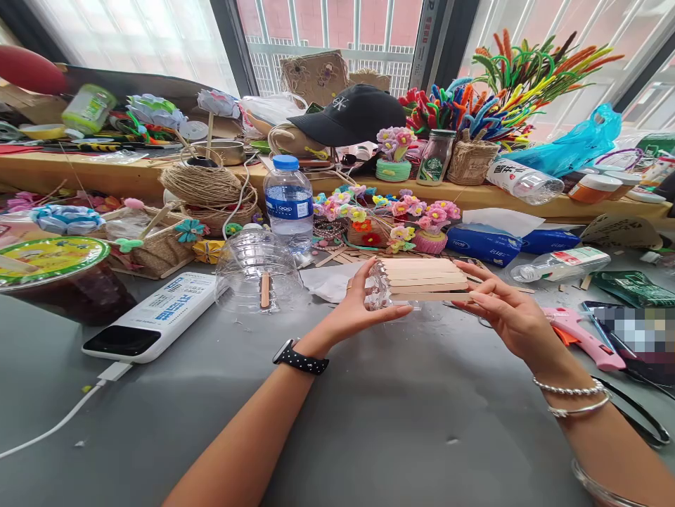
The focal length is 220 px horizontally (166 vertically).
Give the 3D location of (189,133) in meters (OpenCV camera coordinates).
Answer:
(-0.407, -0.446, 0.693)

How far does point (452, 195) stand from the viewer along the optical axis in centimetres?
40.8

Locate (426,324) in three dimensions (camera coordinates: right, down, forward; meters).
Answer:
(0.129, 0.137, 0.309)

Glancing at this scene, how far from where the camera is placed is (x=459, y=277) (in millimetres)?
235

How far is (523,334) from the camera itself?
178 millimetres

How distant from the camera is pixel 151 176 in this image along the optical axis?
55.0 cm

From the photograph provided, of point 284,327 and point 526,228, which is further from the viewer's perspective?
point 526,228

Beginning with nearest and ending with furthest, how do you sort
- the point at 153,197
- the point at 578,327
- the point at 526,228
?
the point at 578,327, the point at 526,228, the point at 153,197

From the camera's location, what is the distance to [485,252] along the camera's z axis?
404 millimetres

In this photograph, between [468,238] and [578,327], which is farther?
[468,238]

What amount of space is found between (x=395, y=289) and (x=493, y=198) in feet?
1.209

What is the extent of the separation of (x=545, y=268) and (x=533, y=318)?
0.870 ft

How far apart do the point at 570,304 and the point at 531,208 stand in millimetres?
264

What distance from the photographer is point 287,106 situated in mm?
628

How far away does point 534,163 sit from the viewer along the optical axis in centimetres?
41.3

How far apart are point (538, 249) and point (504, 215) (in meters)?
0.157

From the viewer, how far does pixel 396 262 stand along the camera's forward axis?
0.859ft

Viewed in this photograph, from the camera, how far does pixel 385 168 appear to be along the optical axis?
421 mm

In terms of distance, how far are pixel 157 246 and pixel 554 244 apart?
2.351 ft

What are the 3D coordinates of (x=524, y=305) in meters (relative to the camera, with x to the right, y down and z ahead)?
(0.184, 0.068, 0.193)

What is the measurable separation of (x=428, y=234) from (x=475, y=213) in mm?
112

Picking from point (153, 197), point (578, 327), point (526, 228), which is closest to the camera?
point (578, 327)

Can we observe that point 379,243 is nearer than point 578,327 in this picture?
No
